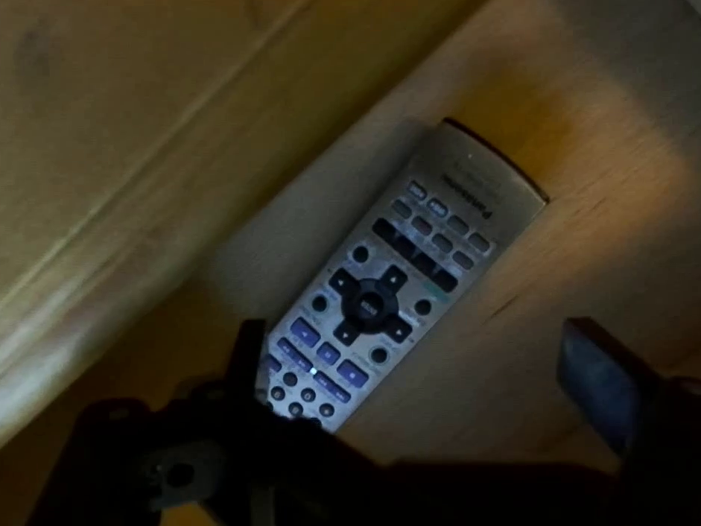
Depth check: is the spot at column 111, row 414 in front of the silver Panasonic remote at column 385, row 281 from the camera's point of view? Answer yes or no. Yes
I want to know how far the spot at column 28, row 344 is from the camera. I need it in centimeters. 9.8 cm
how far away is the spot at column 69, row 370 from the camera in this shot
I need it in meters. 0.105 m
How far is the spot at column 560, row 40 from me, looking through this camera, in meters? 0.224 m
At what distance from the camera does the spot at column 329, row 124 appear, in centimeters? 9.5 cm
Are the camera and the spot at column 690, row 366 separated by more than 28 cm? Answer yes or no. No
